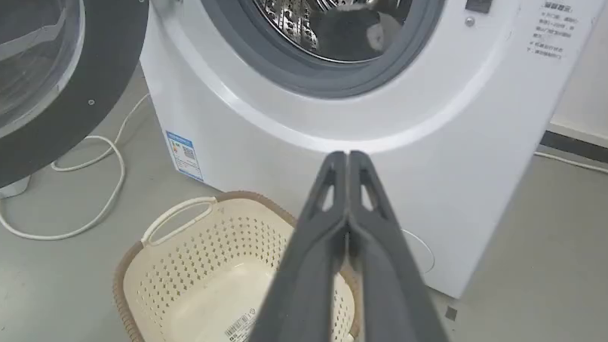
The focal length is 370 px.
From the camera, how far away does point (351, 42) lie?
1.795ft

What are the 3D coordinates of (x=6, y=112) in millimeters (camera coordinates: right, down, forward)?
(-326, -64, 420)

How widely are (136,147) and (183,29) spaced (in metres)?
0.458

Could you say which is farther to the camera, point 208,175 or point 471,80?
point 208,175

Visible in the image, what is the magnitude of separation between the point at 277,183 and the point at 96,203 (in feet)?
1.345

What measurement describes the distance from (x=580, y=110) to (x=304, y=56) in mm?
689

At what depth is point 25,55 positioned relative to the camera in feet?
1.355

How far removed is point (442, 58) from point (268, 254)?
0.430 meters

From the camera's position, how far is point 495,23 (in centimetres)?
32.2

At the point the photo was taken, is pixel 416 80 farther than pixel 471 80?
Yes

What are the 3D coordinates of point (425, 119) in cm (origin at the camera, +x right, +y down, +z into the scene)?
(14.3, -6.1, 42.6)

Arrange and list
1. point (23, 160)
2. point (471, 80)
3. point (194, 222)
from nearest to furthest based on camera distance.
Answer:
point (471, 80)
point (23, 160)
point (194, 222)

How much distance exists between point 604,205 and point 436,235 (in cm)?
51.5

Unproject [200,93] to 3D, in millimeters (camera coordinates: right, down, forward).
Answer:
(-168, -126, 607)

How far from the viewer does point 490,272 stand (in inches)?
25.61

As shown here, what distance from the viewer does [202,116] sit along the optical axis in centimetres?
64.2

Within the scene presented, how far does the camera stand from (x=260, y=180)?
0.666 meters

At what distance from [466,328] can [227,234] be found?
41.5cm

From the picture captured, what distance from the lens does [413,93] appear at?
417mm

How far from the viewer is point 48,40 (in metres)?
0.424

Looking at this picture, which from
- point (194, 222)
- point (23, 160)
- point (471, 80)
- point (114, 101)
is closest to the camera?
point (471, 80)

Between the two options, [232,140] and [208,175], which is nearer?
[232,140]

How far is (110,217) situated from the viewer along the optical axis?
30.25 inches
